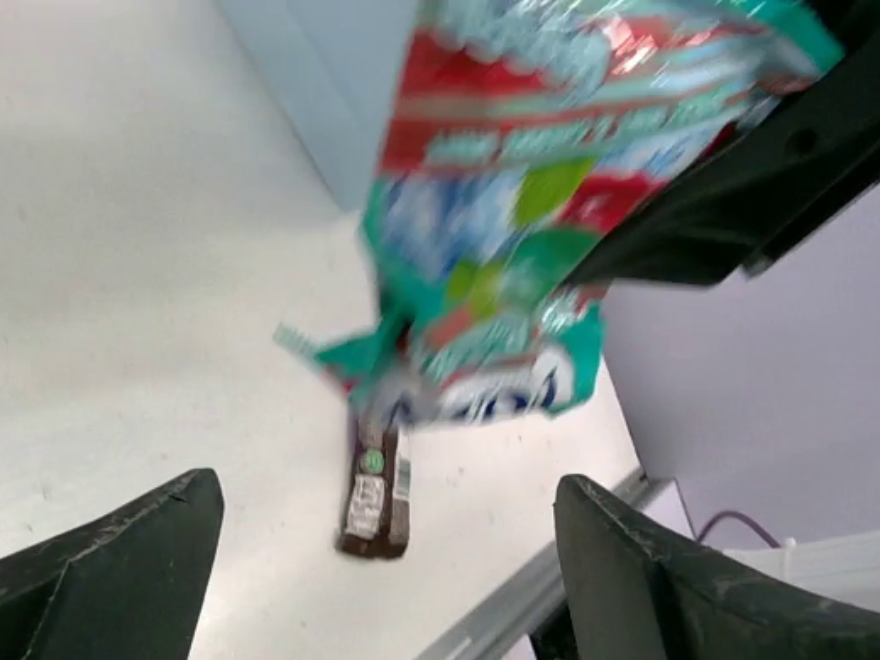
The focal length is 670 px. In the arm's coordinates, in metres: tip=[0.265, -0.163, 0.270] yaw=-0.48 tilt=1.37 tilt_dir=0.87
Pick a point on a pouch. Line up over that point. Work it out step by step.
Pouch: pixel (540, 202)
Where the gripper would land: (15, 586)
Gap right in the image ≈ 0.023 m
Gap up in the image ≈ 0.074 m
Image right, in the arm's axes = (cos(yaw), sin(yaw)) = (cos(-0.48), sin(-0.48)) = (0.887, -0.462)
Image up, in the arm's axes = (-sin(yaw), cos(yaw)) = (0.462, 0.887)
Move = gap right × image right + gap up × image up = 0.023 × (0.887, -0.462) + 0.074 × (0.462, 0.887) = (0.055, 0.055) m
Target = tip + move = (0.265, -0.163) + (0.055, 0.055) = (0.320, -0.108) m
Length of the move = √(0.055² + 0.055²) = 0.078 m
Already lined up (within 0.02 m)? 0.078 ≥ 0.02, so no
